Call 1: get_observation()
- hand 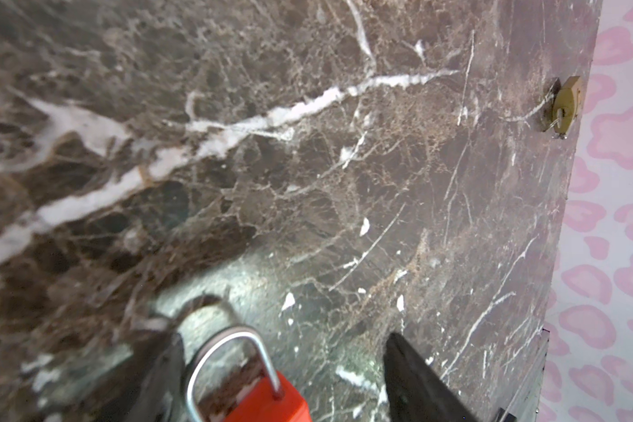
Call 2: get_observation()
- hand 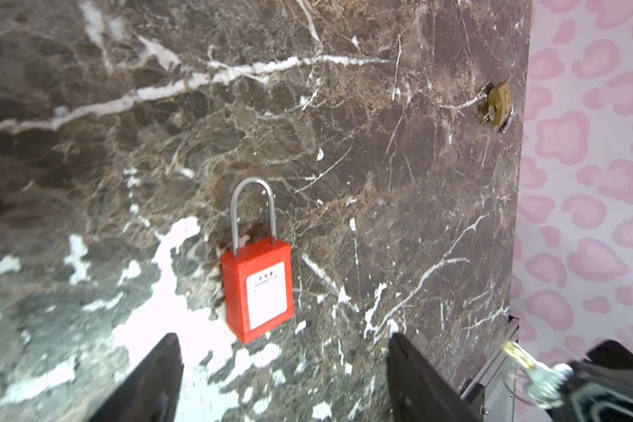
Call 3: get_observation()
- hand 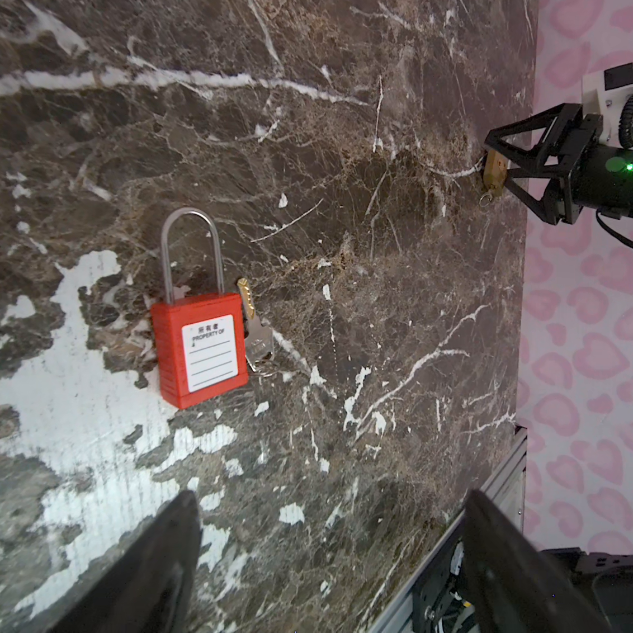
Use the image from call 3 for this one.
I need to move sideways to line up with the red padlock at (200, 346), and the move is 58 millimetres to the left.
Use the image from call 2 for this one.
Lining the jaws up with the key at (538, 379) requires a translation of 131 millimetres to the right and 67 millimetres down.
